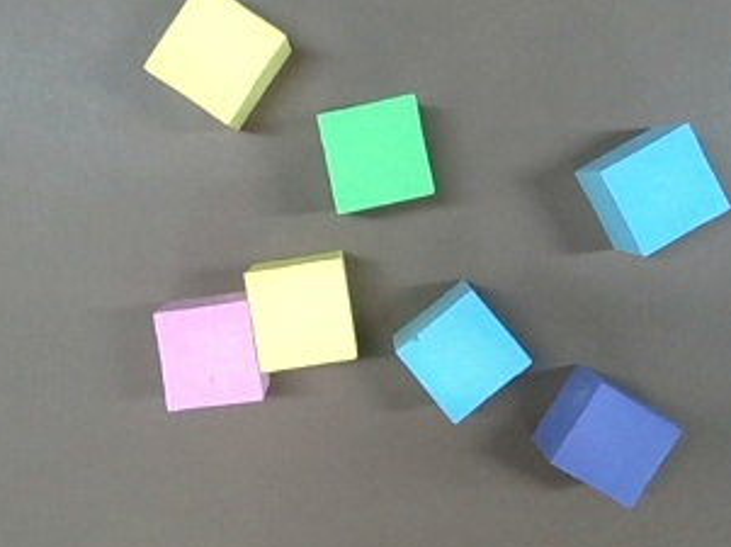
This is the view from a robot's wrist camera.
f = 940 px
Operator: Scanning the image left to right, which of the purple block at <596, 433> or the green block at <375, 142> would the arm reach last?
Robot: the purple block
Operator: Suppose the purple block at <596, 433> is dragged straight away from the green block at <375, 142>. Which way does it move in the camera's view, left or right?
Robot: right
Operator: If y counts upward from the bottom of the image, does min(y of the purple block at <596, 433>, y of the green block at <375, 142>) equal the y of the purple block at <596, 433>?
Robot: yes
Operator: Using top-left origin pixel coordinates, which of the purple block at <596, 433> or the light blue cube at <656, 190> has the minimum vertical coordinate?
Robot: the light blue cube
